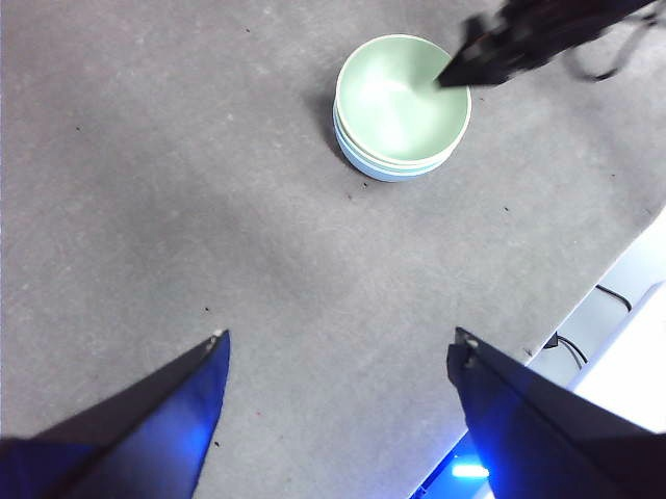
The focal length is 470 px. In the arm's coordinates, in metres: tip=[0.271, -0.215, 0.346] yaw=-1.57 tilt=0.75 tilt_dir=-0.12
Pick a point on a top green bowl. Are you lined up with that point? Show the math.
Top green bowl: pixel (408, 122)
Going straight down, the gripper lands at: (301, 414)
Error right in the image ≈ 0.111 m
Error up in the image ≈ 0.310 m
Image right, in the arm's axes = (cos(yaw), sin(yaw)) = (cos(-1.57), sin(-1.57)) = (0.001, -1.000)
Image up, in the arm's axes = (-sin(yaw), cos(yaw)) = (1.000, 0.001)
Move = error right * image right + error up * image up = 0.111 * (0.001, -1.000) + 0.310 * (1.000, 0.001) = (0.310, -0.111) m
Target = tip + move = (0.271, -0.215) + (0.310, -0.111) = (0.581, -0.326) m
Distance to move = sqrt(0.310^2 + (-0.111)^2) = 0.329 m
Lined up (within 0.02 m)? 0.329 >= 0.02, so no
